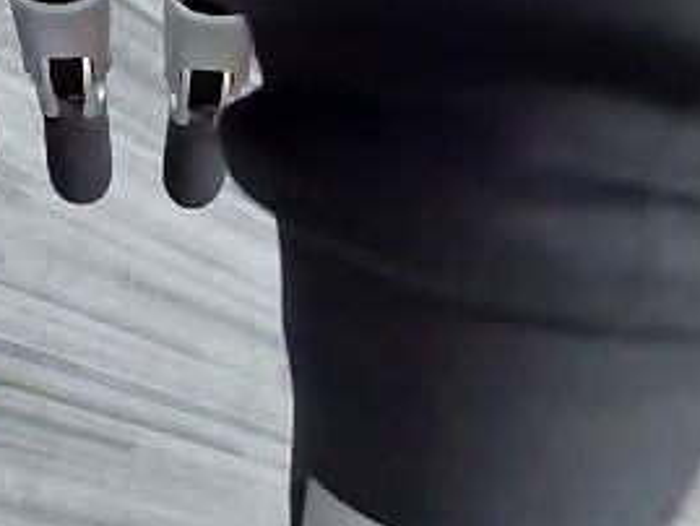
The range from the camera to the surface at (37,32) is 144 millimetres.
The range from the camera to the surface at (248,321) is 732 millimetres.
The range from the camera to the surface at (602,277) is 59 millimetres.
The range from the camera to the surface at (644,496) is 70 millimetres.
